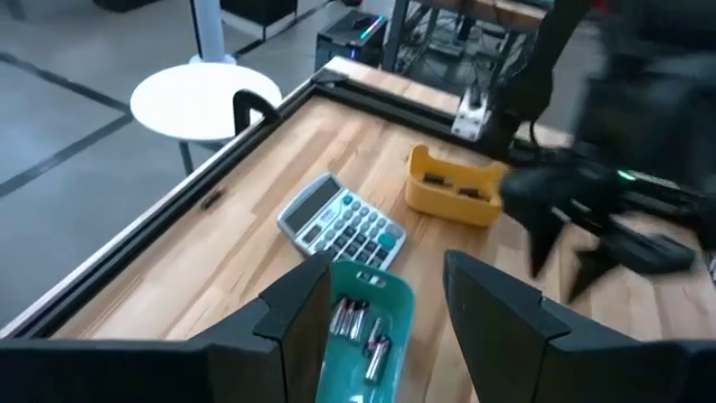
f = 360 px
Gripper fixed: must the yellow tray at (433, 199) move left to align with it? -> yes
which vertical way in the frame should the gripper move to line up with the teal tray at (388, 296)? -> down
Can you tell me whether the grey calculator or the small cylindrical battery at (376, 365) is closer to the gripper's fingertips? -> the small cylindrical battery
